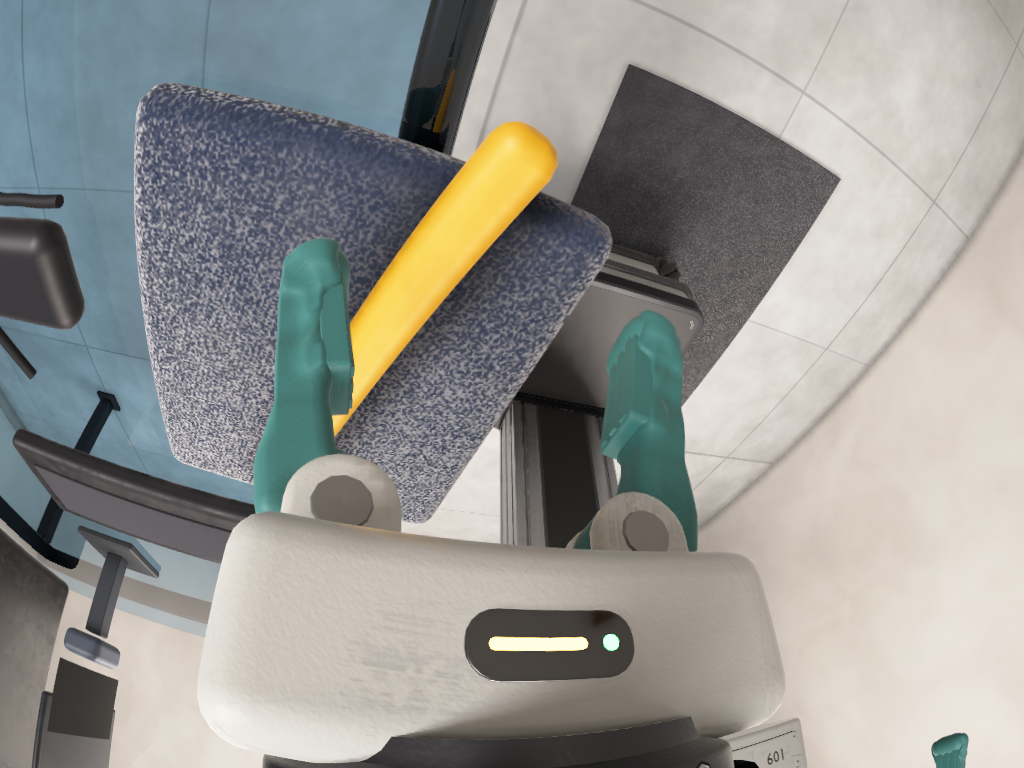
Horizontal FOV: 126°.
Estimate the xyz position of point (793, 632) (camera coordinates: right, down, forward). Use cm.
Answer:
(108.7, 95.9, 138.4)

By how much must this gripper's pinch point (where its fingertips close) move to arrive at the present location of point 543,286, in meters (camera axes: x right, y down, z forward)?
(0.020, -0.021, 0.075)

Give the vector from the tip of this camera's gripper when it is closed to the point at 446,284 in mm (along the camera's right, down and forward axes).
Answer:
(-18, -16, 48)

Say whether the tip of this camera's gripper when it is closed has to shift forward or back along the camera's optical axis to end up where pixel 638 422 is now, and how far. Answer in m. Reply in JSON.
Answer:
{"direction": "back", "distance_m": 0.023}

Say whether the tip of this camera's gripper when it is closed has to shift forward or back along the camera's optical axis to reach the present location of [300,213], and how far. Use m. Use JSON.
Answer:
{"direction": "forward", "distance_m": 0.043}

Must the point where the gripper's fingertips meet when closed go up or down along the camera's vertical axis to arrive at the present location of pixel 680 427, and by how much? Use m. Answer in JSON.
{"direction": "down", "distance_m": 0.031}

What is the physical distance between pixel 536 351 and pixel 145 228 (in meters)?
0.199

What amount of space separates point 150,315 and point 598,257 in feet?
0.748

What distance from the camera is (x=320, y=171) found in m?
0.152

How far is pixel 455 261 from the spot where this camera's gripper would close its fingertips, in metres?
0.048

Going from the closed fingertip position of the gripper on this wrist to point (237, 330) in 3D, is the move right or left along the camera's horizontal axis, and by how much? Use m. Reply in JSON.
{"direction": "left", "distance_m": 0.131}

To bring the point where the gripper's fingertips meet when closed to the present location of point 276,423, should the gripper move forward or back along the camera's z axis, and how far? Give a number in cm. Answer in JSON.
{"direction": "back", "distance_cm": 5.1}

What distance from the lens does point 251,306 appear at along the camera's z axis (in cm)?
19.4

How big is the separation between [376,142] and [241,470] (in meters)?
0.255

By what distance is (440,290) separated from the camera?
0.561 ft

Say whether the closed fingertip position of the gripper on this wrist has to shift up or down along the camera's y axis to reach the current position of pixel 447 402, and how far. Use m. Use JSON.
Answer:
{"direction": "down", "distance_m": 0.031}

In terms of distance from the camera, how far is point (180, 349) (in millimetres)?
210

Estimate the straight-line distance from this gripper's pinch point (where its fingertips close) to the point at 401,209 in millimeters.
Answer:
75

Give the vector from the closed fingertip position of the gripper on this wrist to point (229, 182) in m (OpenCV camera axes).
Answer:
(-0.106, -0.059, 0.028)

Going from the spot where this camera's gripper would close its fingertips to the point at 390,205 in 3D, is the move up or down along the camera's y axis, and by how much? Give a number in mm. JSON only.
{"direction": "up", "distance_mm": 47}
